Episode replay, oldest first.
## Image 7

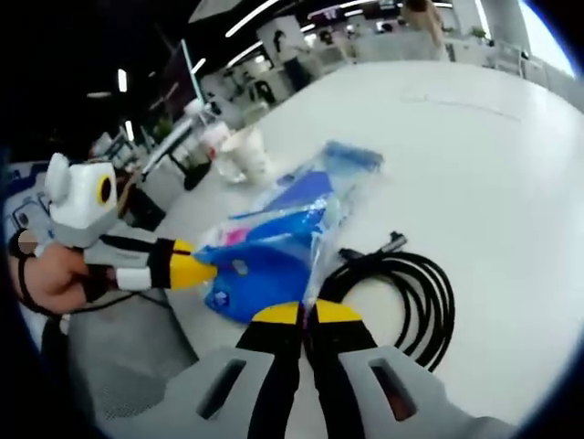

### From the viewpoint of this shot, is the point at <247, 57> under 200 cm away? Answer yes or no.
no

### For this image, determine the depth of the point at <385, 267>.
14 cm

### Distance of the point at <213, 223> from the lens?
31 cm

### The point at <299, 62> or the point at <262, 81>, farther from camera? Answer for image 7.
the point at <262, 81>

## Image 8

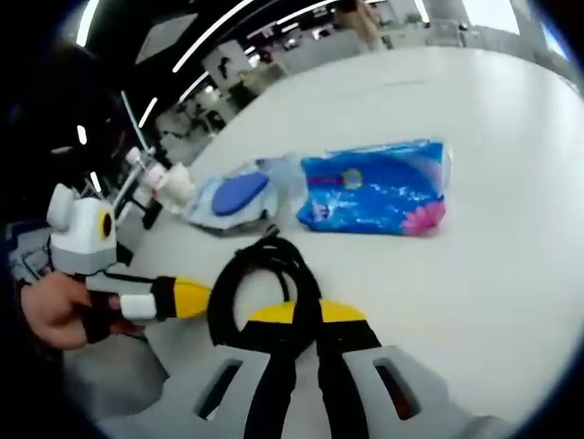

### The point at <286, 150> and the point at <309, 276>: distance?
22 cm

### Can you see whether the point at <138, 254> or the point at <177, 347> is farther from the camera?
the point at <138, 254>

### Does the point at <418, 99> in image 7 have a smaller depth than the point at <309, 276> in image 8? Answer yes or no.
no

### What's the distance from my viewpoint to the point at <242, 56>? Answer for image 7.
286 cm

